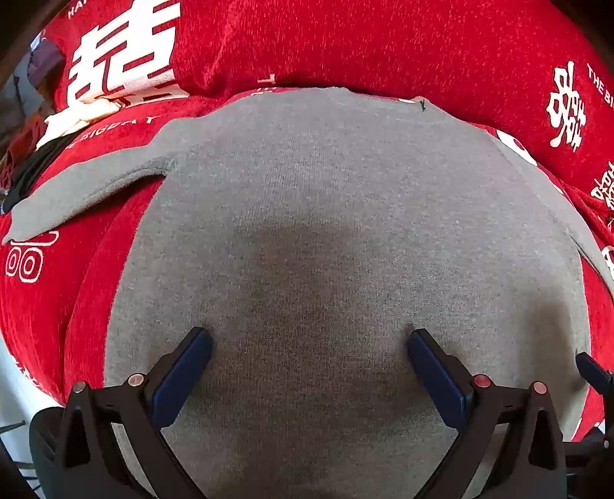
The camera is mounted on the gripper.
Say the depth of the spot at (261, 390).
9.7 cm
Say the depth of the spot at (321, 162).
16.2 cm
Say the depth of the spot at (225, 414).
9.1 cm
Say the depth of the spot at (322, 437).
8.8 cm
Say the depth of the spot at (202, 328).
10.0 cm
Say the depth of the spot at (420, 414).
9.1 cm
